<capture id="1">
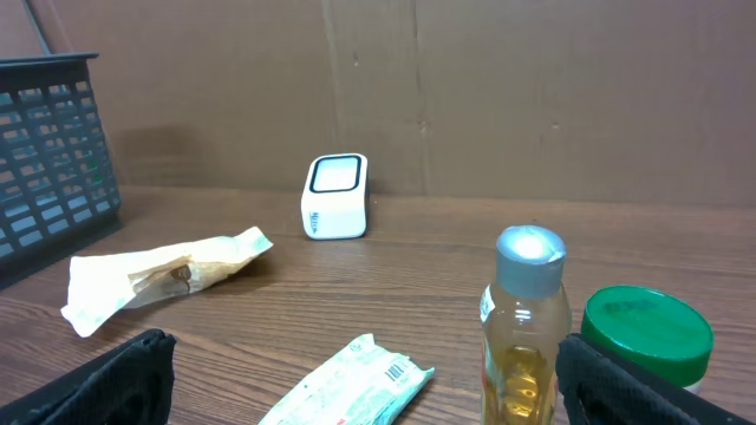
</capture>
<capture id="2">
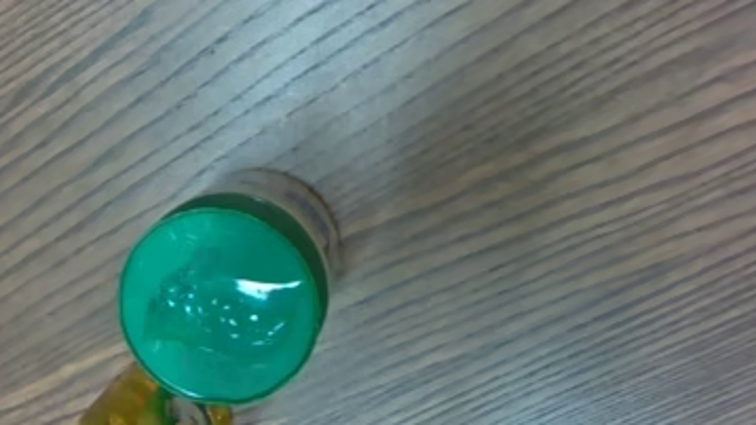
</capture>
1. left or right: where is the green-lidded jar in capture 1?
right
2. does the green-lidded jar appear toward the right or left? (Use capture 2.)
left
